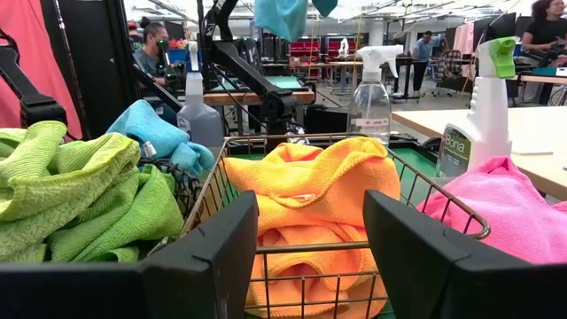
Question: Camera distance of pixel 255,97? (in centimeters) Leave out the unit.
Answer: 226.7

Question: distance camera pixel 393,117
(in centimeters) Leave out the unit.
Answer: 118.0

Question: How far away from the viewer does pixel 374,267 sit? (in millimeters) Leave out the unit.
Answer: 238

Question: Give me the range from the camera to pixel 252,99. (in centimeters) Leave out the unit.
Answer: 227.5

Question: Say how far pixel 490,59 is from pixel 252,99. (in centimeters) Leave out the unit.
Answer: 196.3

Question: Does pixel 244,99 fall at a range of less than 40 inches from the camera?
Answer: no

